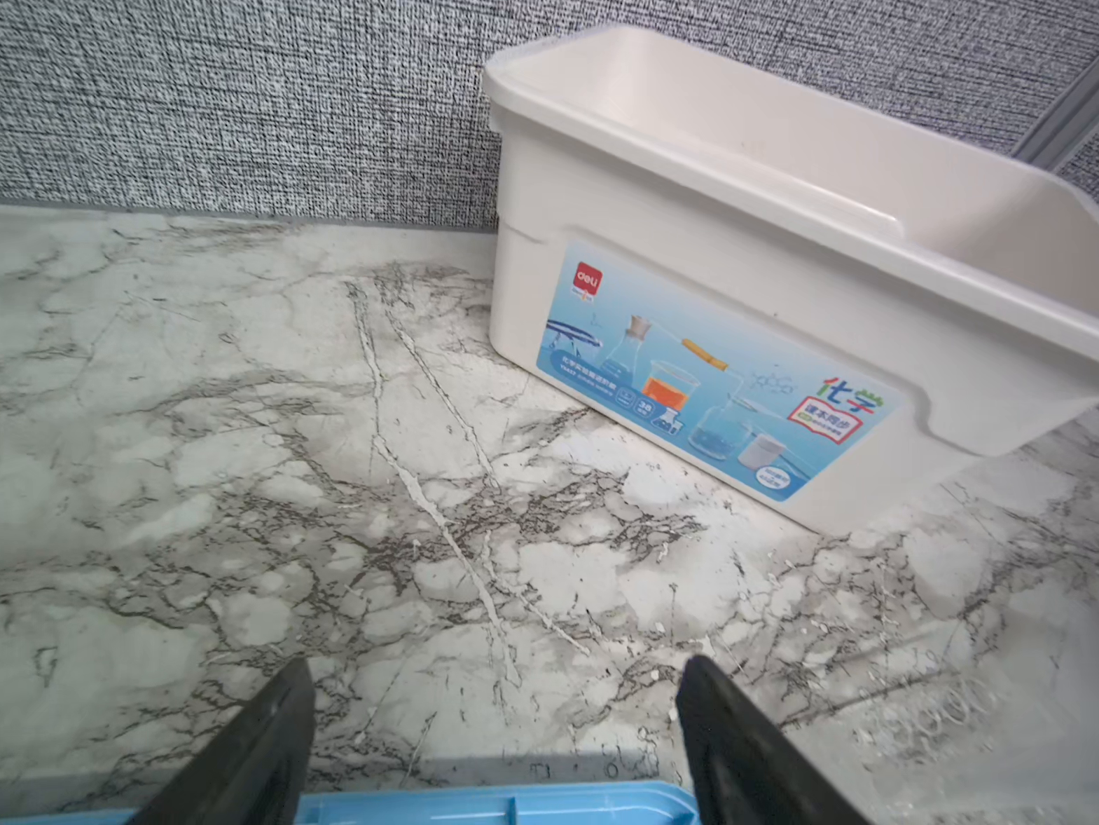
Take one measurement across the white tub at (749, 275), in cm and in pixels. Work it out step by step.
Physical size ~ 26.4 cm
Edges: (726, 481), (859, 108)
Apparent size = sqrt((859 - 726)**2 + (481 - 108)**2) = 396 px
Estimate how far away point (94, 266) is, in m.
0.347
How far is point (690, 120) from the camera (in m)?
0.377
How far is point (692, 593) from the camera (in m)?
0.269
